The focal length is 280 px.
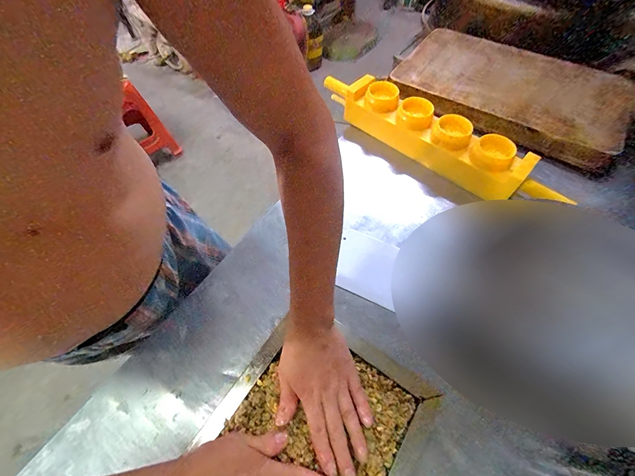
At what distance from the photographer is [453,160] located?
0.62 metres

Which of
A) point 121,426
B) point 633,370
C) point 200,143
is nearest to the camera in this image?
point 633,370

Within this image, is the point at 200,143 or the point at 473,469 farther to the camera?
the point at 200,143

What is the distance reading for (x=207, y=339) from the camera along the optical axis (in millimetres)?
475

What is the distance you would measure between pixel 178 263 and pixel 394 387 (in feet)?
1.37

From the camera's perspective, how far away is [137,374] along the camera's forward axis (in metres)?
0.46

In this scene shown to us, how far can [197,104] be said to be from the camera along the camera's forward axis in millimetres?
1892

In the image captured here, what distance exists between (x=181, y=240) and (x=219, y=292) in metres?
0.12

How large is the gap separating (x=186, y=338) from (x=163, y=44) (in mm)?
426

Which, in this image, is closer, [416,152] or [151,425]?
[151,425]

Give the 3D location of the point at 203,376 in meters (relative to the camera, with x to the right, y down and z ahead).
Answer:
(-0.180, 0.219, 0.448)

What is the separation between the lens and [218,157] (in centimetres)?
192.7

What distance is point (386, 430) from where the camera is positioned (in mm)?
374

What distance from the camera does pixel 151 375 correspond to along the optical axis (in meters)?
0.46

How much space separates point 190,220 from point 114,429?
35.4cm

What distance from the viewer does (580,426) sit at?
0.36 metres

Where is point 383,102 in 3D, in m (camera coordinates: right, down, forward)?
(0.154, -0.314, 0.656)

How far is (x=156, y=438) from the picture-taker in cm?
40.8

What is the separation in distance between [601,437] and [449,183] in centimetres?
49.1

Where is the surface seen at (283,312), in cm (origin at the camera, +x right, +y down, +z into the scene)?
(-6.0, 13.2, 50.4)

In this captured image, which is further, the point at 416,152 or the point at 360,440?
the point at 416,152

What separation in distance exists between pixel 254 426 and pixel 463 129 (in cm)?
68.3

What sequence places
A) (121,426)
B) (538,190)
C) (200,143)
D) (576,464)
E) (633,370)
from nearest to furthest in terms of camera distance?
(633,370) → (576,464) → (121,426) → (538,190) → (200,143)
